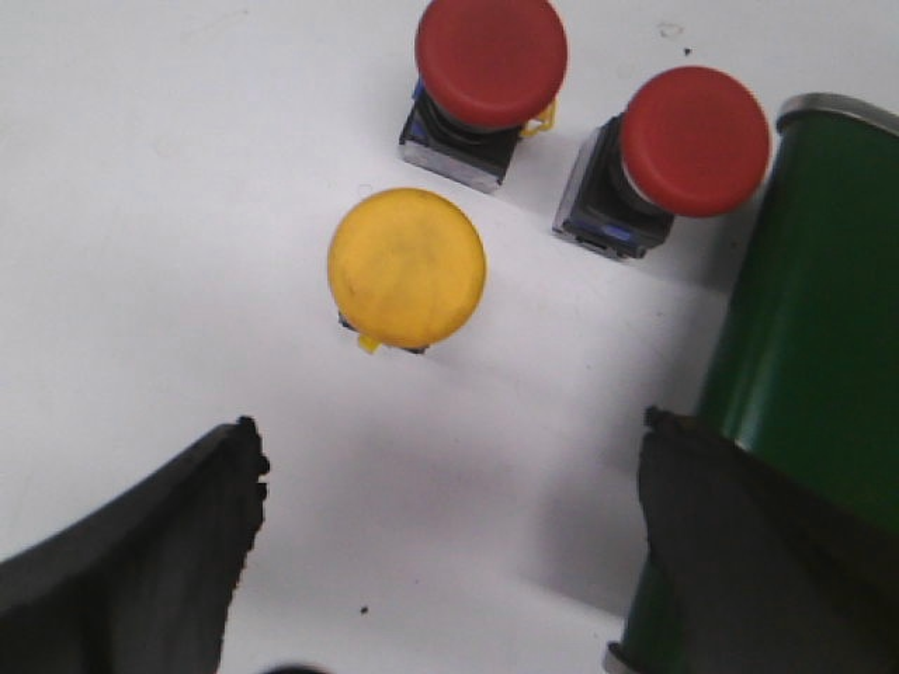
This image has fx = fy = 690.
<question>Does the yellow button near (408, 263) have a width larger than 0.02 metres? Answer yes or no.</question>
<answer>Yes</answer>
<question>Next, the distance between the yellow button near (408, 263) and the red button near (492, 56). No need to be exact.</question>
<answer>0.06 metres</answer>
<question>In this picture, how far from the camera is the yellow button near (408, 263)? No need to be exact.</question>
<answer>0.16 metres</answer>
